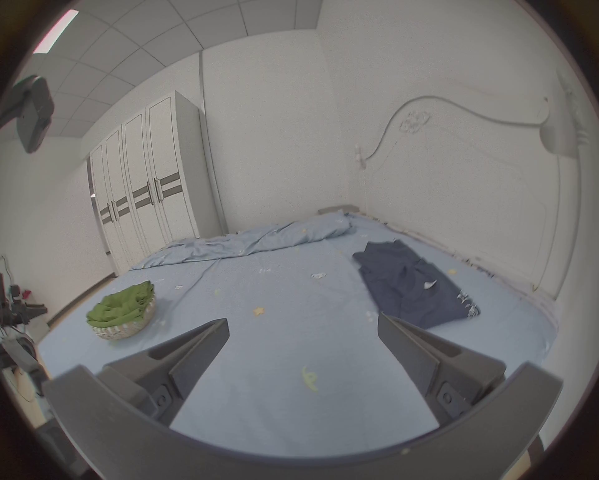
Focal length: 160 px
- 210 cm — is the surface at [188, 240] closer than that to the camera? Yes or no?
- Yes
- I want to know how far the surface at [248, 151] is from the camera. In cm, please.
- It's 164 cm away.
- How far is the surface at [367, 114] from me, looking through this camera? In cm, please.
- I'd say 91 cm.
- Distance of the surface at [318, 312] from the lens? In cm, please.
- 38 cm, roughly.
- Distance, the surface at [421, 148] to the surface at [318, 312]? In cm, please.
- The distance is about 79 cm.
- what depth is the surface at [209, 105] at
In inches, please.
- 56 in from the camera.
